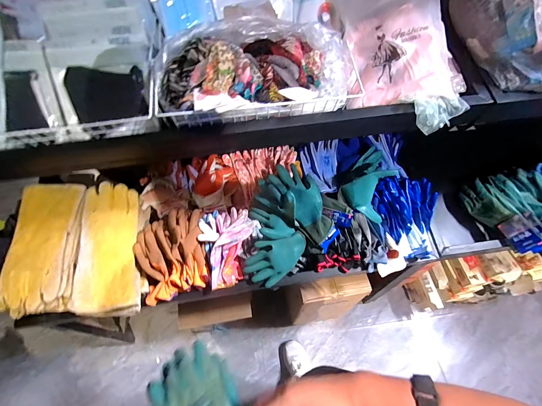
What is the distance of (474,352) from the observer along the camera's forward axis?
4.248 ft

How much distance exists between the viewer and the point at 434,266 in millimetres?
1246

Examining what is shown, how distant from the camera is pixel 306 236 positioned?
2.464 ft

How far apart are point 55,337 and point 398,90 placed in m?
1.745

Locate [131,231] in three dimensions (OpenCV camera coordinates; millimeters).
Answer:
(-385, 80, 743)

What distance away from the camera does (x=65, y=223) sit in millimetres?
744

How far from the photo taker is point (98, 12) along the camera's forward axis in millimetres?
502

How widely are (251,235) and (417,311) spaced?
41.99 inches

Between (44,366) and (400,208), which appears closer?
(400,208)

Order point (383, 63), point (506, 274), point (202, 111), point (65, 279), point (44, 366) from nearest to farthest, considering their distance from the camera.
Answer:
point (202, 111) < point (383, 63) < point (65, 279) < point (506, 274) < point (44, 366)

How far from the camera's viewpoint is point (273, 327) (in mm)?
1345

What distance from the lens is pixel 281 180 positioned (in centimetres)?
77.3

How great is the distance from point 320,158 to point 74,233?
0.742 metres

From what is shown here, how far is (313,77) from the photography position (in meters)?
0.556

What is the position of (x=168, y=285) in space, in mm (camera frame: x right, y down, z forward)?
(-277, 224, 730)

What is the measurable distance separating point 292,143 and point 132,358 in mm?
1249

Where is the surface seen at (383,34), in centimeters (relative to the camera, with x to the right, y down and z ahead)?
(22.4, -33.8, 53.8)

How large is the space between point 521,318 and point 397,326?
647mm

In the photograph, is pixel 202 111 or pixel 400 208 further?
pixel 400 208

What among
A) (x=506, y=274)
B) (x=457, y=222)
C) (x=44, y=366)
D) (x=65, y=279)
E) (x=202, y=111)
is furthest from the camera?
(x=44, y=366)

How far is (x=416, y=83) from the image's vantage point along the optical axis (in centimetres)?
54.9

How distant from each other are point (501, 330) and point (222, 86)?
1735 mm

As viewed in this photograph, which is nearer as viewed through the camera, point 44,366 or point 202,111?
point 202,111
